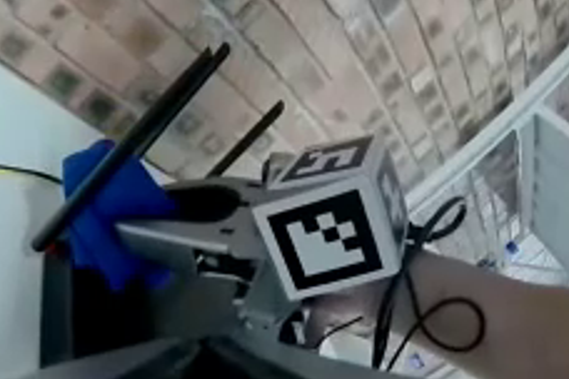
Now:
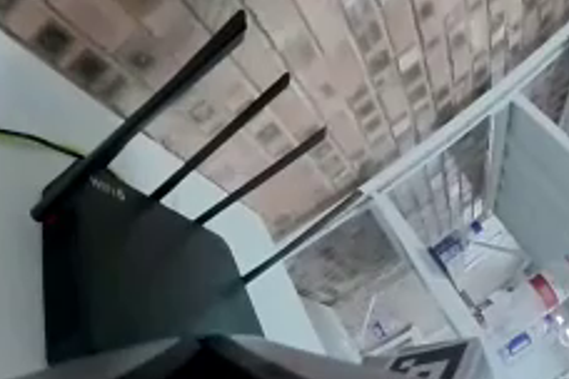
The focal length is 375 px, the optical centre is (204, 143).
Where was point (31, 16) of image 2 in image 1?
[41, 60]
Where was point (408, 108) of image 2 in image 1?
[426, 129]
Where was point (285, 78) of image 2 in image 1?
[283, 101]
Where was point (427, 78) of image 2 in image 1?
[444, 97]
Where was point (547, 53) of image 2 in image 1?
[568, 61]
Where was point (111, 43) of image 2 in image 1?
[118, 83]
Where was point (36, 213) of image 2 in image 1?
[36, 243]
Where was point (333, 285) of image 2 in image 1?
hidden
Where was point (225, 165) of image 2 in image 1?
hidden
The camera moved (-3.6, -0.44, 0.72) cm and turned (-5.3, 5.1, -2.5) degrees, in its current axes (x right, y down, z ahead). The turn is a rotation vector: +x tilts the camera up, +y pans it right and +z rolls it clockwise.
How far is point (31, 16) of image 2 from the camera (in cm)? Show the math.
In image 1: (41, 60)
Lens distortion: too large to triangulate
Estimated depth ~ 42.8 cm
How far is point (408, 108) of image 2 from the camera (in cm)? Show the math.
In image 1: (426, 129)
Lens distortion: too large to triangulate
Estimated depth ~ 79.8 cm
